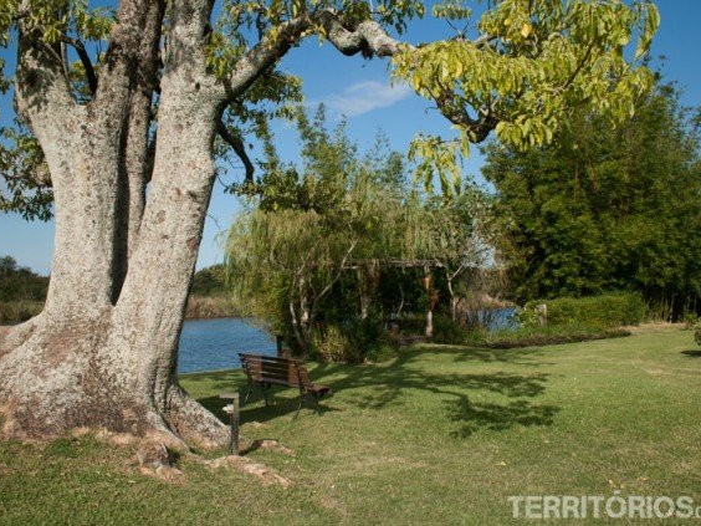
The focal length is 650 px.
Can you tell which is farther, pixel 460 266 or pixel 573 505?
pixel 460 266

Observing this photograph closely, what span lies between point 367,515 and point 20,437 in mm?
3280

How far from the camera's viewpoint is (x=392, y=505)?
5527mm

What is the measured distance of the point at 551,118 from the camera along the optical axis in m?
5.19

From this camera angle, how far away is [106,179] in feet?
23.2

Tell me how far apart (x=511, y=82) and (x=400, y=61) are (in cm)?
98

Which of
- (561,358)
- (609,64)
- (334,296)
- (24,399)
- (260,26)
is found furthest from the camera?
(334,296)

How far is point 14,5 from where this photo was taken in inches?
279

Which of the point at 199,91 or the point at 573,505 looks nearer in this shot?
the point at 573,505

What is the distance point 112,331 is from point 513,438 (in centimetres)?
478

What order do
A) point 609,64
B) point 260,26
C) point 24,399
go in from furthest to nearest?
point 260,26, point 24,399, point 609,64

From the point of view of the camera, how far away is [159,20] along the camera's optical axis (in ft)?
25.8

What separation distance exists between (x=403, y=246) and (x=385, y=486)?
14805 millimetres

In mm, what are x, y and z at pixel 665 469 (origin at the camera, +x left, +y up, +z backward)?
(-3093, -2025, -6311)

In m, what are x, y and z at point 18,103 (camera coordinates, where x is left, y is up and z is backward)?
(3.77, 1.81, -7.41)

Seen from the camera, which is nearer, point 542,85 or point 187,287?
point 542,85

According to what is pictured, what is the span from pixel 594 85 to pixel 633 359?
11.7 meters

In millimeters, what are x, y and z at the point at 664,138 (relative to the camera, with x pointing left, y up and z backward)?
(-13549, 5365, -27760)

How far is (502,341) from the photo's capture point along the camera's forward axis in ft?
67.9

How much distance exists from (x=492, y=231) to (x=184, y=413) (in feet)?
62.8

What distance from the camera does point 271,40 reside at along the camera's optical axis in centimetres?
701

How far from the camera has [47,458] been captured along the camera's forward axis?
5707 mm

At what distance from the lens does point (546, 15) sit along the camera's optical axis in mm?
5710
